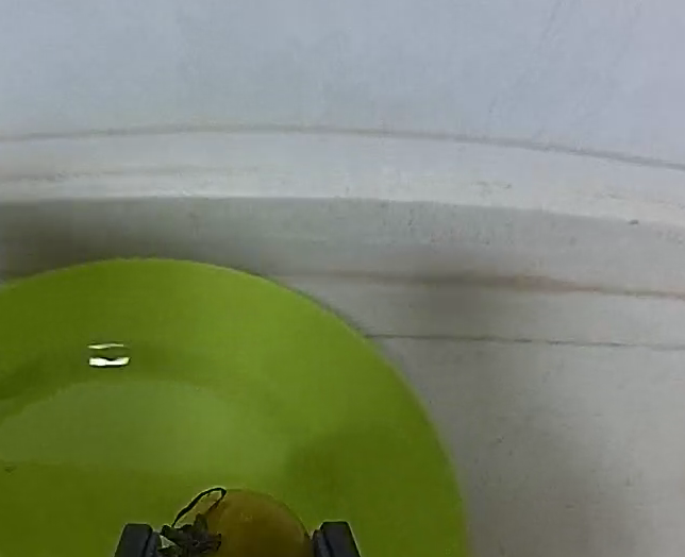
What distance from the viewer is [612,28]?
8.24 inches

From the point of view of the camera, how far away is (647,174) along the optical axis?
258 millimetres

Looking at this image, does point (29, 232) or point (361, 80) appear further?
point (29, 232)

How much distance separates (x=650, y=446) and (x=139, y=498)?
0.20 meters

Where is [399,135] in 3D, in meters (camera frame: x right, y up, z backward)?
(0.022, 0.054, -0.245)

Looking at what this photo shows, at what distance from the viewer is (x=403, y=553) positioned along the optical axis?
185 millimetres

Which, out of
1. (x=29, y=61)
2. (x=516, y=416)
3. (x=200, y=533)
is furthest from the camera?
(x=516, y=416)

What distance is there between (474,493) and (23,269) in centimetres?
20.8

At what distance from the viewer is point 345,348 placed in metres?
0.23

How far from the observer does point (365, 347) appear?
22.9cm

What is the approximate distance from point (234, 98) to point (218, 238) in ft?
0.19

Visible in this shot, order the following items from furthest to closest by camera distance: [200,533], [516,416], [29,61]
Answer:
[516,416] → [29,61] → [200,533]

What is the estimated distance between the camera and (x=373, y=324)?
0.26 meters

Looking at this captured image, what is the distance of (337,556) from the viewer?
10.0cm

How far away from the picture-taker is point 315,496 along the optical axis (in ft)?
0.67

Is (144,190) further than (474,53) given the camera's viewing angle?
Yes

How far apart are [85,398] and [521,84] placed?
0.644 feet

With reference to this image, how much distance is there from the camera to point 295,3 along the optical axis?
0.20 metres

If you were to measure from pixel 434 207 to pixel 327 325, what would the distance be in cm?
6.4

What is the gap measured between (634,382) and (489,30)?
152mm

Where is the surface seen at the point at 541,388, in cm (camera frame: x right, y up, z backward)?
(8.0, -4.2, -25.1)

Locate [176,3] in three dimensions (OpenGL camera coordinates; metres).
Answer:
(-0.051, 0.092, -0.199)
